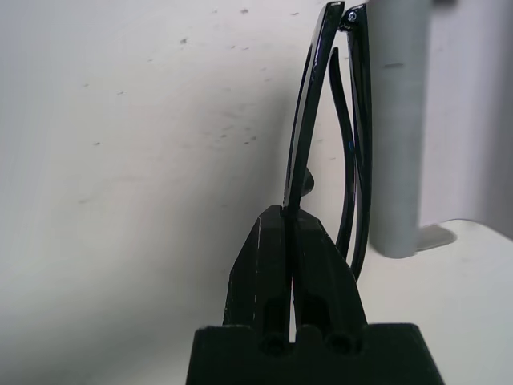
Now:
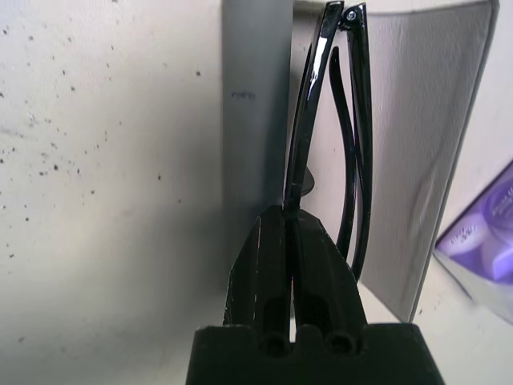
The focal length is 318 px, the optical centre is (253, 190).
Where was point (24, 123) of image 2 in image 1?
[237, 106]
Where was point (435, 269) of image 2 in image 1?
out of view
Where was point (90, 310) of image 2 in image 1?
hidden
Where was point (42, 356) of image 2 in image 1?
hidden
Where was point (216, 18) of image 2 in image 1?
hidden
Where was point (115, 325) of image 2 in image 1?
hidden
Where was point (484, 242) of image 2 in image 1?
out of view
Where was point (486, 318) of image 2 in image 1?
out of view
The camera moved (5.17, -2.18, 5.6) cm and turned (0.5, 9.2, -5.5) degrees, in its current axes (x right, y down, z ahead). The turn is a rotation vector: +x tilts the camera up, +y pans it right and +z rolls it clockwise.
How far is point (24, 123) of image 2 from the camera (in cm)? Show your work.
Same point in image 1: (237, 106)
Lens distortion: small
With the camera's turn undone = (237, 106) rotated by (-0.5, -9.2, 5.5) degrees = (193, 104)
Shift in x = 193 − 24 = 169 px
Pixels from centre = 193 − 253 = -60 px
Depth = (focal length × move right − pixels from centre × move ahead) / shift = (318 × 5.17 − (-60) × 5.6) / 169 = (1644.06 − (-336)) / 169 = 1980.06 / 169 = 11.7 cm
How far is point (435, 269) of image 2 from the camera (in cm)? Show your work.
Same point in image 1: out of view, so can't triangulate
Depth ≈ 24.6 cm
